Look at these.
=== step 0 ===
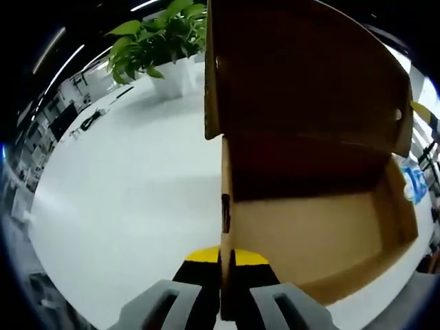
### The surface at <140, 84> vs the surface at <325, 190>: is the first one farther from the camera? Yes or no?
Yes.

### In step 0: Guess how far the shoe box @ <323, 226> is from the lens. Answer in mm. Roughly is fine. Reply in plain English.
It's roughly 155 millimeters from the lens.

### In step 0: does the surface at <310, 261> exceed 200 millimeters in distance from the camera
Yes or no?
No.

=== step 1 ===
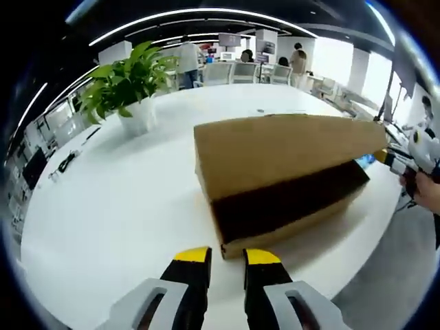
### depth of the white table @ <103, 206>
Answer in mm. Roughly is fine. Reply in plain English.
About 248 millimeters.

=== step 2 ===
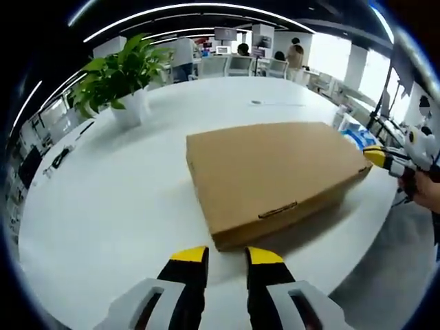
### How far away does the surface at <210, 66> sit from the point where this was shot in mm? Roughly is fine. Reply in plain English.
It's about 1671 millimeters away.

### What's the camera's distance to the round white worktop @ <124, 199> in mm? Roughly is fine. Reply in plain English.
Around 237 millimeters.

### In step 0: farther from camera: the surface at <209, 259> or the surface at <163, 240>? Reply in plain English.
That would be the surface at <163, 240>.

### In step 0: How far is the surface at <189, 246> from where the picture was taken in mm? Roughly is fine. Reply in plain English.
I'd estimate 168 millimeters.

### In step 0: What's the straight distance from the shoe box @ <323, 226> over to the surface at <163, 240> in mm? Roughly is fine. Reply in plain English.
Roughly 218 millimeters in a straight line.

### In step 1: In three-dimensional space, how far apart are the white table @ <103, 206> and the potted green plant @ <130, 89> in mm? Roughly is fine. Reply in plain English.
Approximately 345 millimeters.

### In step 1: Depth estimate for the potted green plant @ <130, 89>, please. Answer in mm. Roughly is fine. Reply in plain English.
Roughly 304 millimeters from the viewpoint.

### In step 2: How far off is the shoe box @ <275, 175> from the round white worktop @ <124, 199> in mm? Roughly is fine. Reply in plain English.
The distance is about 275 millimeters.

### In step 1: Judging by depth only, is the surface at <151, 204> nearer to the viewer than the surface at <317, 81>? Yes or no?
Yes.

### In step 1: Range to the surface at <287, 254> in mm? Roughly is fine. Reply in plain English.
It's 193 millimeters away.

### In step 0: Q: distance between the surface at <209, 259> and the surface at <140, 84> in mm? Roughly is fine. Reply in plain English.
Straight line: 903 millimeters.

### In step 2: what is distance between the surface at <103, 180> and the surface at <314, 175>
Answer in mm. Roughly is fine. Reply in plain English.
Somewhere around 430 millimeters.

